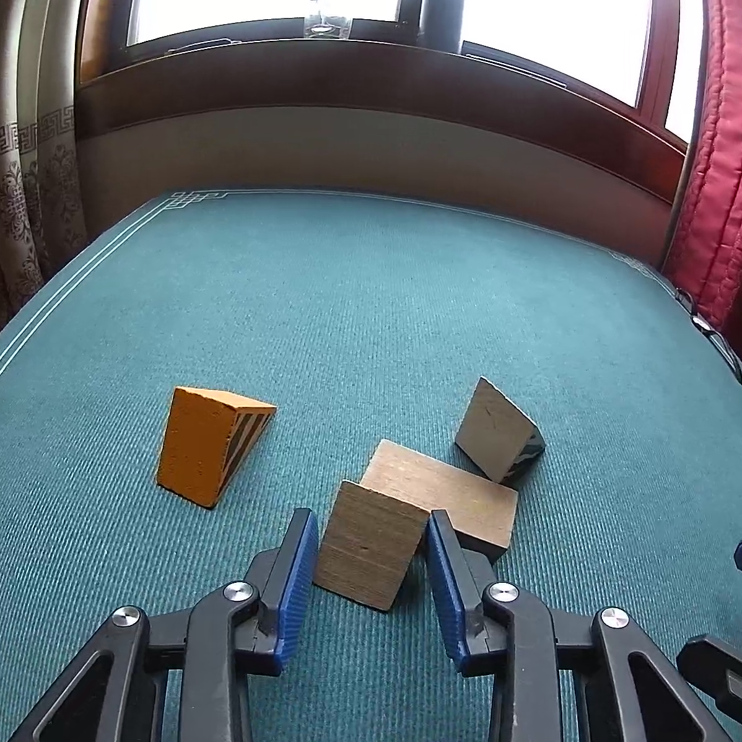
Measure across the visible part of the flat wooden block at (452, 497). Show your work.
Physical size ≈ 6.0 cm
Edge pixels: (371, 457), (513, 527)
Size in the image = sqrt((513 - 371)^2 + (527 - 457)^2) = 158 px
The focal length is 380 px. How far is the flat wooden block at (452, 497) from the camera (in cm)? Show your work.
Distance = focal length * physical size / size in the image = 380 * 6.0 / 158 = 14.4 cm
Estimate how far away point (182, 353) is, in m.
0.193
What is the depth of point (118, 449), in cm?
14.6
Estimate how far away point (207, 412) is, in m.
0.134
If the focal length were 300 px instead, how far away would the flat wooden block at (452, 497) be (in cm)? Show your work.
Distance = focal length * physical size / size in the image = 300 * 6.0 / 158 = 11.4 cm
